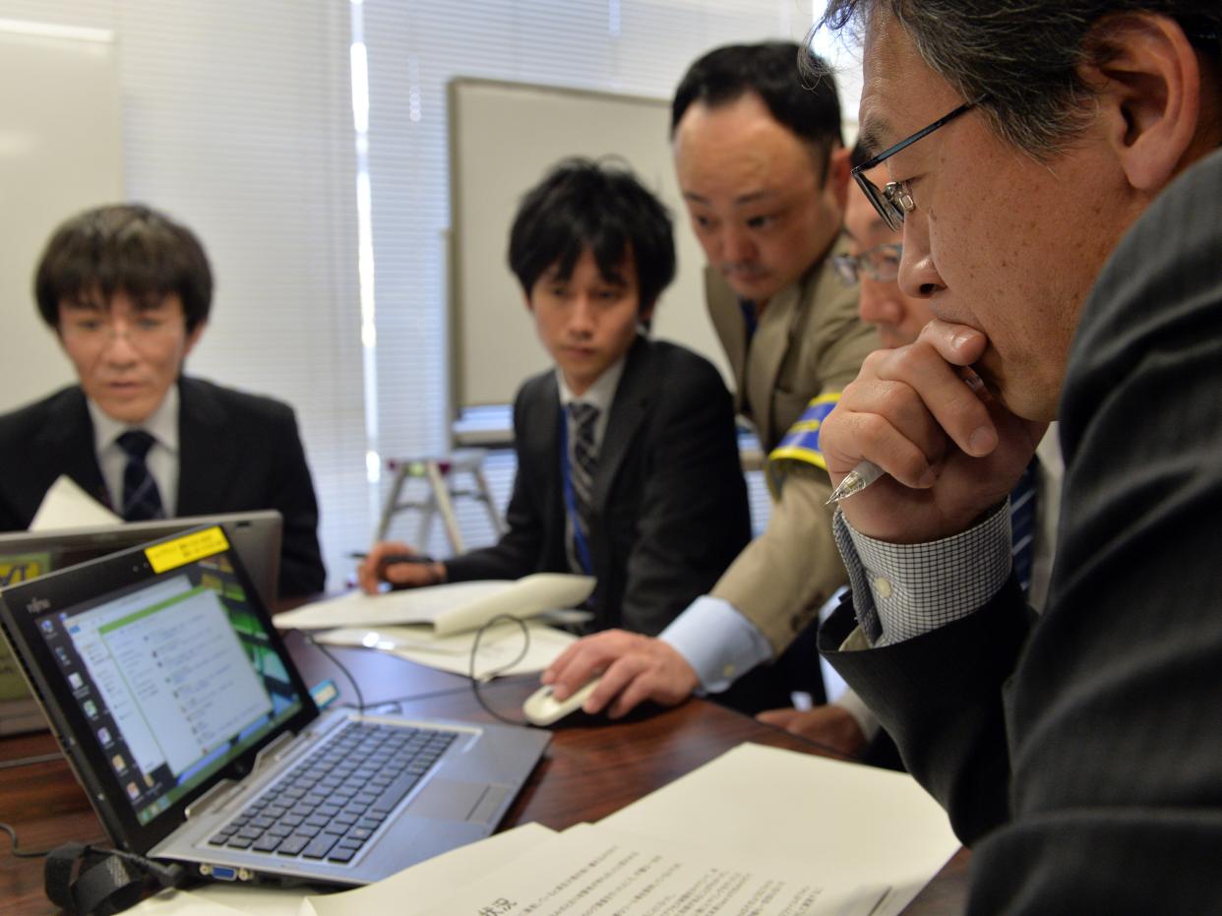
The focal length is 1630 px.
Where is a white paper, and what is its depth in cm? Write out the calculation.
Pixel: (444, 605)
Edges: (273, 622), (592, 590)
Apparent span = sqrt((592 - 273)^2 + (622 - 590)^2) = 321 px
True span: about 30.9 cm
Depth = focal length * true span / apparent span = 1630 * 30.9 / 321 = 156.9 cm
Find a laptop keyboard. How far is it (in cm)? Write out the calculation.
Pixel: (337, 793)
Edges: (211, 844), (453, 732)
Apparent span = sqrt((453 - 211)^2 + (844 - 732)^2) = 267 px
True span: about 17.8 cm
Depth = focal length * true span / apparent span = 1630 * 17.8 / 267 = 108.7 cm
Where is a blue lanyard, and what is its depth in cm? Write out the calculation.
Pixel: (572, 499)
Edges: (560, 405), (586, 575)
Apparent span = sqrt((586 - 560)^2 + (575 - 405)^2) = 172 px
True span: about 18.4 cm
Depth = focal length * true span / apparent span = 1630 * 18.4 / 172 = 174.4 cm
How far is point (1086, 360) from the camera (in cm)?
73.0
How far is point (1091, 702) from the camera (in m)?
0.717
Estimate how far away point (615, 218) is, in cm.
178.3
